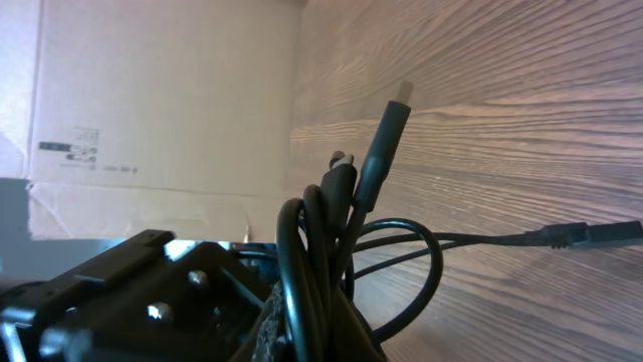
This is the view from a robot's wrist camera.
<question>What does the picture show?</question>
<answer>A close view of black cables with plugs near a dark gripper, over a wood-grain surface with a pale cardboard box behind.</answer>
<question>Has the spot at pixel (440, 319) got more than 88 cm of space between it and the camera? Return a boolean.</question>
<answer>false</answer>
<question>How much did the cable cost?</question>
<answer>I can't tell the cable's price from the photo.</answer>
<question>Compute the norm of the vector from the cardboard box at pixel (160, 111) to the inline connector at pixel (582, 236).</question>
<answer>97.9 cm</answer>
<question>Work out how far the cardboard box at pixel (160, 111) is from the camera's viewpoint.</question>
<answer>93.1 cm</answer>
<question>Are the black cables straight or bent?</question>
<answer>Bent into loops</answer>
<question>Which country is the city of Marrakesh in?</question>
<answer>Marrakesh is in Morocco.</answer>
